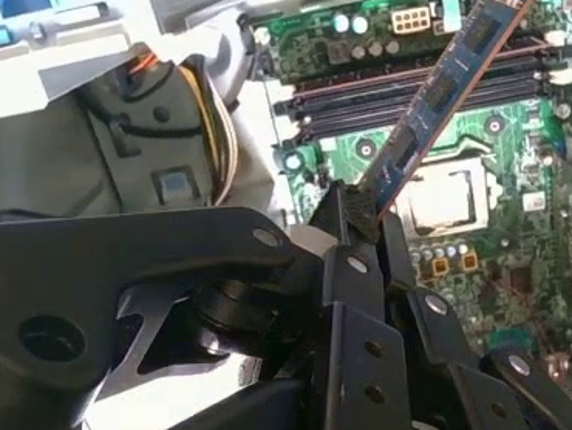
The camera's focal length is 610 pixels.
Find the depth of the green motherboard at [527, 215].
The estimated depth of the green motherboard at [527, 215] from the camera is 36.5 centimetres.
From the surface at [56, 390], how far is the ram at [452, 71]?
The vector from the surface at [56, 390] to the ram at [452, 71] has a length of 11.7 centimetres.
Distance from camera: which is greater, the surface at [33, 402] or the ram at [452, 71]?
Comparing the ram at [452, 71] and the surface at [33, 402], the more distant object is the ram at [452, 71].
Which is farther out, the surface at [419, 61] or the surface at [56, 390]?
Seen from the camera, of the surface at [419, 61] and the surface at [56, 390] the further one is the surface at [419, 61].
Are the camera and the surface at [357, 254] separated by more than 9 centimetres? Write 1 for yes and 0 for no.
1
